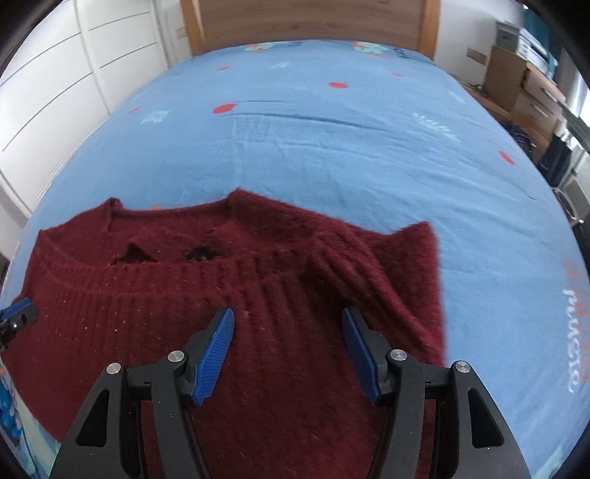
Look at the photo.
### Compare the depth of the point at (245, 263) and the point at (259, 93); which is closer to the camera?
The point at (245, 263)

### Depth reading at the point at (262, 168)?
9.0 in

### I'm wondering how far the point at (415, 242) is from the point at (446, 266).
2.8 in

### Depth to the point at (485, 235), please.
6.9 in

